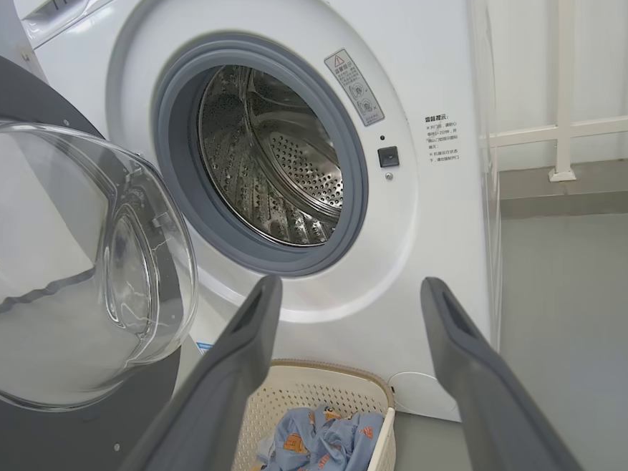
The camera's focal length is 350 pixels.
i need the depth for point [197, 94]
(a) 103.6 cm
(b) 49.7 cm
b

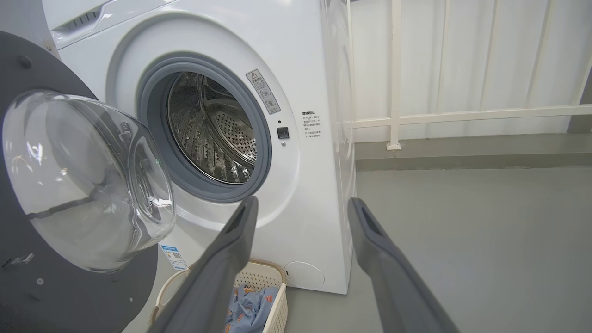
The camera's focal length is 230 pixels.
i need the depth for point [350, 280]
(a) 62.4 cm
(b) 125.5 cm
a

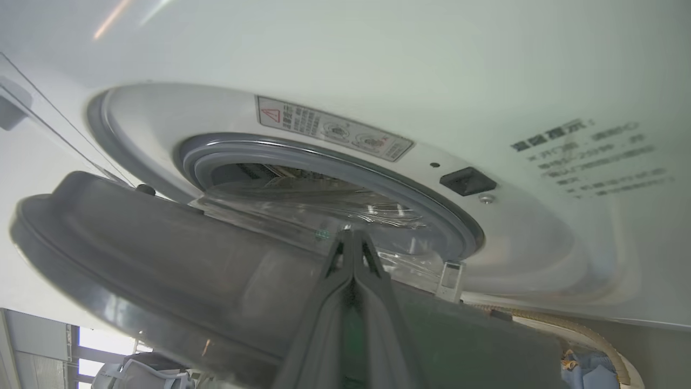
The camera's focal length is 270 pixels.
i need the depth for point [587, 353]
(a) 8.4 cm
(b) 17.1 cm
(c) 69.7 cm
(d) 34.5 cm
d

